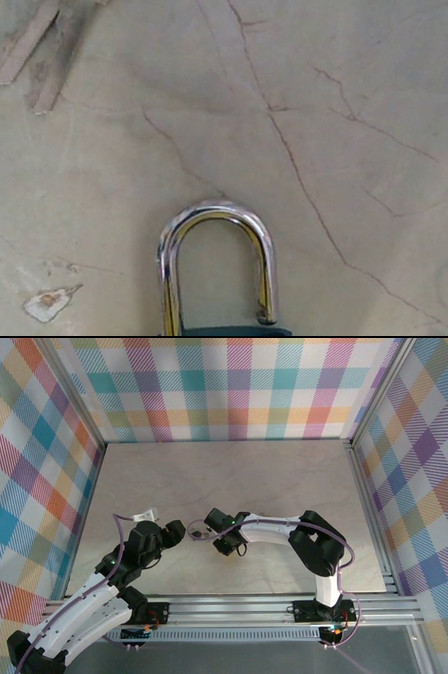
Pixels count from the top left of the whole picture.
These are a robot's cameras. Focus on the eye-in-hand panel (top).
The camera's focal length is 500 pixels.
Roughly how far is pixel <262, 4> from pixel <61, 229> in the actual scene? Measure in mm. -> 52 millimeters
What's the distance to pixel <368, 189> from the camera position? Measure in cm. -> 8.7 centimeters
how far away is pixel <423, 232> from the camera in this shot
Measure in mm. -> 88 millimeters
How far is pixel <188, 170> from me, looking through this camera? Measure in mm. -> 87 millimeters
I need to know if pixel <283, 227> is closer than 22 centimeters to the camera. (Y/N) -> Y
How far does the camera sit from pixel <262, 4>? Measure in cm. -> 8.5 centimeters
